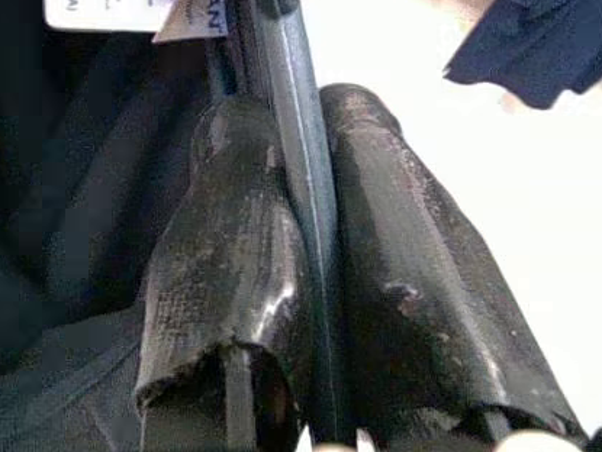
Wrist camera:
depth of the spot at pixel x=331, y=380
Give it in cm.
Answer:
~6.3 cm
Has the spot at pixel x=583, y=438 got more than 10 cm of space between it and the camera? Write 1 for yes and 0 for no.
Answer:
0
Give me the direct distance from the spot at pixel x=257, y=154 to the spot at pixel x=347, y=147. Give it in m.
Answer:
~0.011 m
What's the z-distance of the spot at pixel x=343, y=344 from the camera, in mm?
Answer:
~64 mm
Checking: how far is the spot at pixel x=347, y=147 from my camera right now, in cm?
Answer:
~7.1 cm
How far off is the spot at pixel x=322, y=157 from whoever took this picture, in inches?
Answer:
~2.6 in
